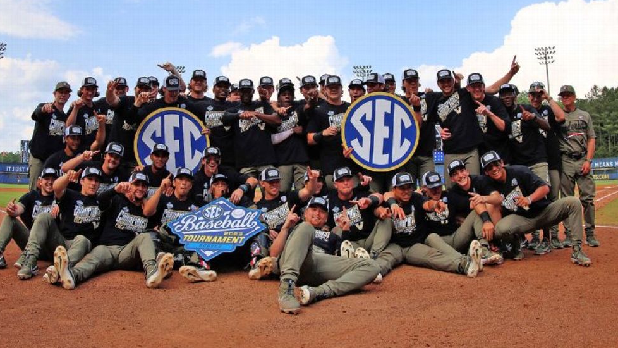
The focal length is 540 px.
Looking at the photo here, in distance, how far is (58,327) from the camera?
521 cm

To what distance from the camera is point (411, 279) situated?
23.5 feet

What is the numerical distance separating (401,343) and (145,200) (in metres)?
4.43

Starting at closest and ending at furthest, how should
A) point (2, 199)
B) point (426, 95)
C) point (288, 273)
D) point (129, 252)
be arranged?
1. point (288, 273)
2. point (129, 252)
3. point (426, 95)
4. point (2, 199)

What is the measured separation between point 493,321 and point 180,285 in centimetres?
386

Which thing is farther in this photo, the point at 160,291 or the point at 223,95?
the point at 223,95

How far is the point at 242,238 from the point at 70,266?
223 centimetres

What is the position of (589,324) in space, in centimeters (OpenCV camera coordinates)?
(270, 144, 518)

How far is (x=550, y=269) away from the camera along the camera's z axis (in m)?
7.56

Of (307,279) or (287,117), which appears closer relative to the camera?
(307,279)

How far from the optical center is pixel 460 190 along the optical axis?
8367 mm

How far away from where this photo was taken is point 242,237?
7.46 meters

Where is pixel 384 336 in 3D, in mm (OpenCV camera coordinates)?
(687, 1480, 4885)

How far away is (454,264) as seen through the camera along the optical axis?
289 inches

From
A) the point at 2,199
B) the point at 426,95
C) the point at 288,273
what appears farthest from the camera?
the point at 2,199

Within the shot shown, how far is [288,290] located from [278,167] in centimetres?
352

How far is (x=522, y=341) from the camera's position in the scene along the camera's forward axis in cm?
471

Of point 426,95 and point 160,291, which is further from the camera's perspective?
point 426,95

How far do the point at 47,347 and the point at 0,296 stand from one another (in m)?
2.20

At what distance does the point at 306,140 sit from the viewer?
30.3 ft

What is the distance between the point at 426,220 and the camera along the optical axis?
821 centimetres

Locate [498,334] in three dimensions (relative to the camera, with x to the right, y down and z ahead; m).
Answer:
(1.73, 1.46, 4.91)

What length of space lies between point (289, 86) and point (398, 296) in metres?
4.51
